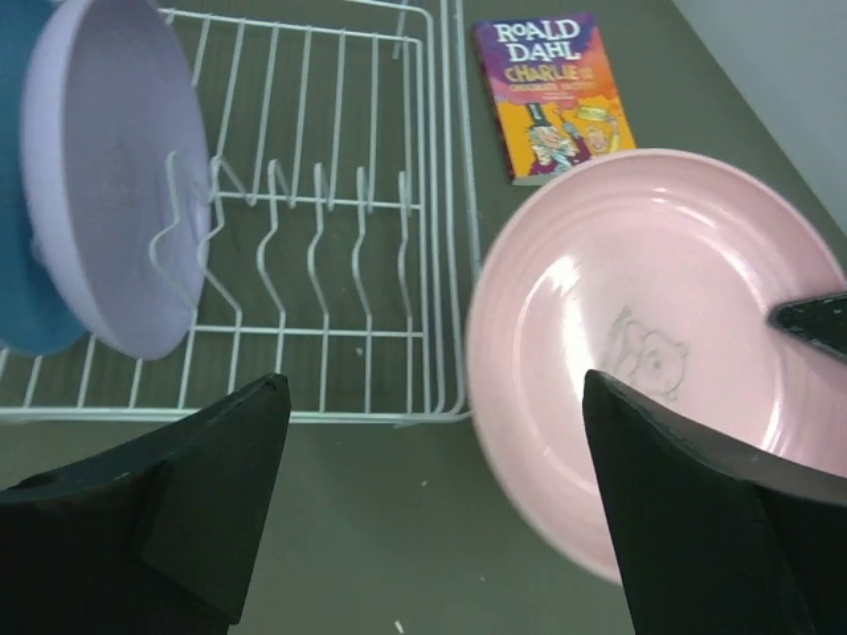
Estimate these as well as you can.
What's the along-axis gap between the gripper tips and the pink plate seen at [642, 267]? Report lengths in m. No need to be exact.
About 0.11 m along the axis.
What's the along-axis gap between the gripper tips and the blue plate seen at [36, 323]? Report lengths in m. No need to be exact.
About 0.10 m along the axis.
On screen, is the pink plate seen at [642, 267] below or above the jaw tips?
In the picture, the pink plate seen at [642, 267] is above the jaw tips.
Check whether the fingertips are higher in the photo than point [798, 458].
Yes.
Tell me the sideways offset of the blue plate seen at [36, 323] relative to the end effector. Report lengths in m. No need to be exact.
Roughly 0.22 m left.
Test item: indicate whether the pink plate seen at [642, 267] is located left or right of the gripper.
Easy: right.
